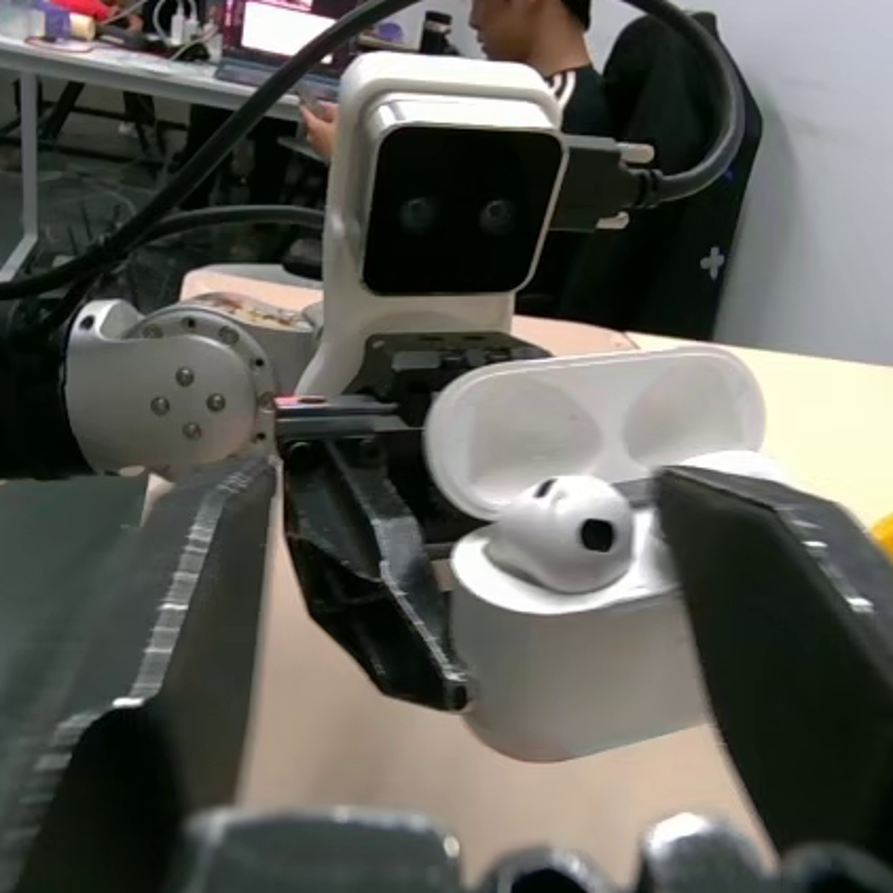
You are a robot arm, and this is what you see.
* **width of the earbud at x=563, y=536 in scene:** 1.6cm
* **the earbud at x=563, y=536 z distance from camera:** 10.0cm
